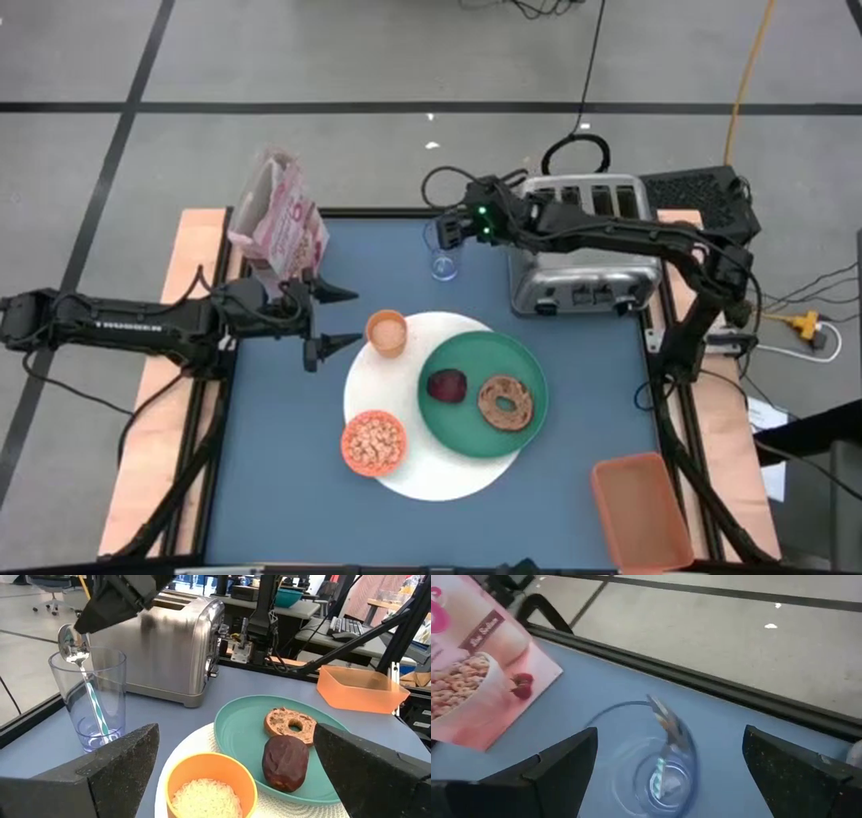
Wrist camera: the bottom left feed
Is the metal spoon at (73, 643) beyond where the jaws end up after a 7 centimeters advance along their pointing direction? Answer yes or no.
Yes
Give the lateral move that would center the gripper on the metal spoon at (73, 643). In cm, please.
19.3 centimeters to the left
